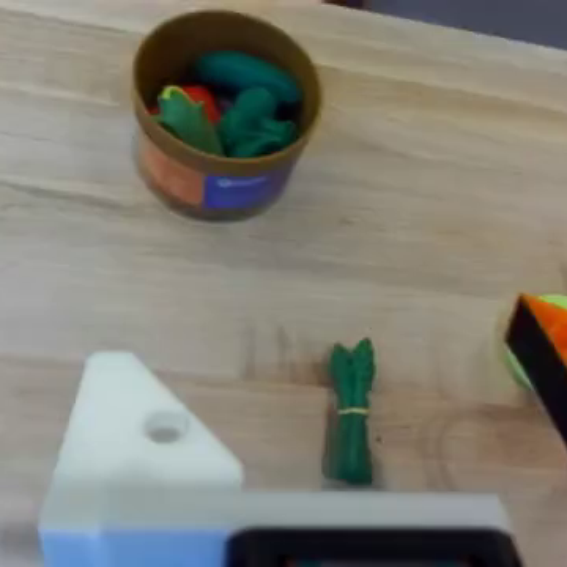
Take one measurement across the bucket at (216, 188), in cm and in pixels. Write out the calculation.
Real span ≈ 13.3 cm
Edges: (136, 115), (317, 115)
Span in the image = 317 - 136 = 181 px
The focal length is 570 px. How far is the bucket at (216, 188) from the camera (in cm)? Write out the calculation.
Distance = focal length * real span / span in the image = 570 * 13.3 / 181 = 41.9 cm
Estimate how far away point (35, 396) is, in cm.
39.4
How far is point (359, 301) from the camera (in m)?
0.467
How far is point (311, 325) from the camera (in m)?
0.451
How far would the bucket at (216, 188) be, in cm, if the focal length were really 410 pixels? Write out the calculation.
Distance = focal length * real span / span in the image = 410 * 13.3 / 181 = 30.1 cm
